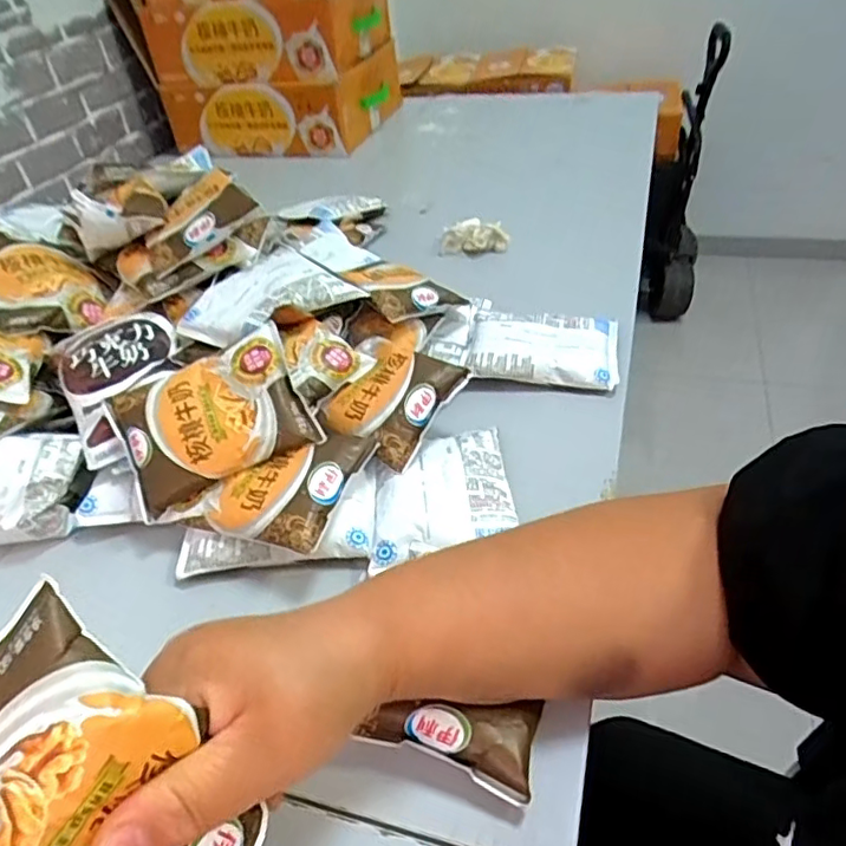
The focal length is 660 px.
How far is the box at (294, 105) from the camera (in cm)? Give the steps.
Edges: (173, 135), (401, 91)
Real size ≈ 39.2 cm
Size in the image = √((401 - 173)² + (135 - 91)²) = 232 px
Distance = focal length × real size / size in the image = 660 × 39.2 / 232 = 111.5 cm
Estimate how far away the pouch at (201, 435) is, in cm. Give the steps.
Edges: (141, 504), (319, 427)
Real size ≈ 13.3 cm
Size in the image = √((319 - 141)² + (504 - 427)²) = 194 px
Distance = focal length × real size / size in the image = 660 × 13.3 / 194 = 45.2 cm
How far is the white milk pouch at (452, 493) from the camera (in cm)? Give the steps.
Edges: (367, 568), (518, 516)
Real size ≈ 10.8 cm
Size in the image = √((518 - 367)² + (568 - 516)²) = 160 px
Distance = focal length × real size / size in the image = 660 × 10.8 / 160 = 44.6 cm
